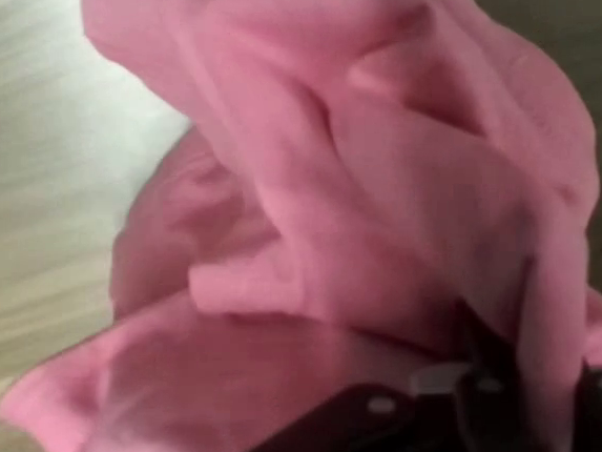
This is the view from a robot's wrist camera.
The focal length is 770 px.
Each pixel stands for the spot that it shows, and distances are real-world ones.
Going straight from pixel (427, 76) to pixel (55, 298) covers 26 centimeters.
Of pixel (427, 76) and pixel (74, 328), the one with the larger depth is pixel (74, 328).
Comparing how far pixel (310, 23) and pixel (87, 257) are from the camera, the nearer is pixel (310, 23).
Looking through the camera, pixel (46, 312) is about 36 centimeters away.
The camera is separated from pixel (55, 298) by 36 centimeters.
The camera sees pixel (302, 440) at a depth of 11 centimeters.
